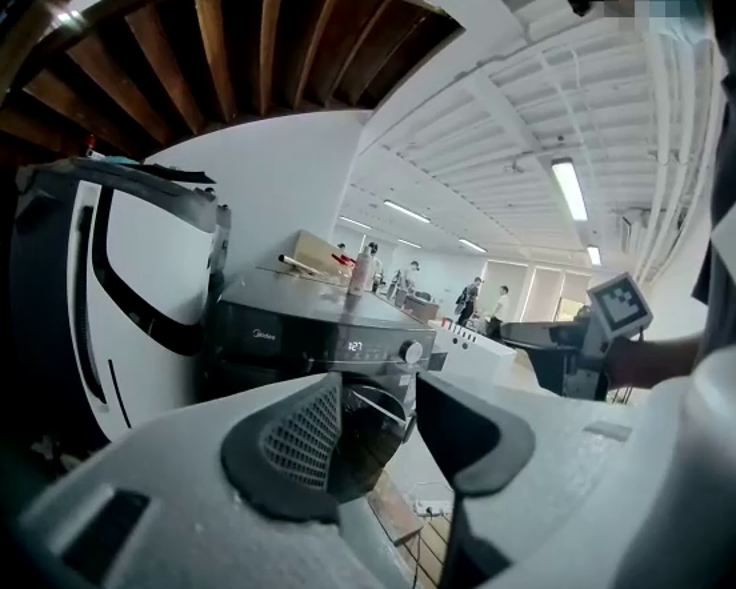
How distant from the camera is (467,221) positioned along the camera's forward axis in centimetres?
414.9

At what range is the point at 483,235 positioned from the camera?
4.641 m

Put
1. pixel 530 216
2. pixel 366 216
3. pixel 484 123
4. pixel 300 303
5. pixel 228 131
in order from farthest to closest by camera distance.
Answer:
pixel 366 216
pixel 530 216
pixel 484 123
pixel 228 131
pixel 300 303

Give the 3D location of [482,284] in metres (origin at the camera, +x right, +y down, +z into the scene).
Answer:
(3.522, -0.270, 5.681)

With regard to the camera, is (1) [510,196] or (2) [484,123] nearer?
(2) [484,123]

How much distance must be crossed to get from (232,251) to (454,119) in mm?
2422

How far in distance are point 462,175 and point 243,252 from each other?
295.1cm

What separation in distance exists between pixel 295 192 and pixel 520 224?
163.26 inches

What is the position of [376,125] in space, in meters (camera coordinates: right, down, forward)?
(0.065, -1.719, 1.658)

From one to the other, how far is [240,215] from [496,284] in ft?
20.785

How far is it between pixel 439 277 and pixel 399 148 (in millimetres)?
4679

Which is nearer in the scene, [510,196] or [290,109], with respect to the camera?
[290,109]

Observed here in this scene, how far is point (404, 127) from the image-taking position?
6.051ft

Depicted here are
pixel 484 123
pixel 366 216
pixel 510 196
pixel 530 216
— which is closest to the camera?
pixel 484 123

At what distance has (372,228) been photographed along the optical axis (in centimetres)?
625.2

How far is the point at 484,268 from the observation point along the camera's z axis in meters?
5.645

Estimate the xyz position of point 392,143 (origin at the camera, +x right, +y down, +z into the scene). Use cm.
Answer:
(30.4, -199.8, 222.8)

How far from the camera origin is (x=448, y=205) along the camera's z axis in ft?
11.938

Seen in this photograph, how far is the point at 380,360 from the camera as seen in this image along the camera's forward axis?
0.525 meters

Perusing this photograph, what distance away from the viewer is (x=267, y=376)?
1.344ft

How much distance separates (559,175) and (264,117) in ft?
8.513

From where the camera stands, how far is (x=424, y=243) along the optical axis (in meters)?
6.307

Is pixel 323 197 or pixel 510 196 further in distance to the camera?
pixel 510 196
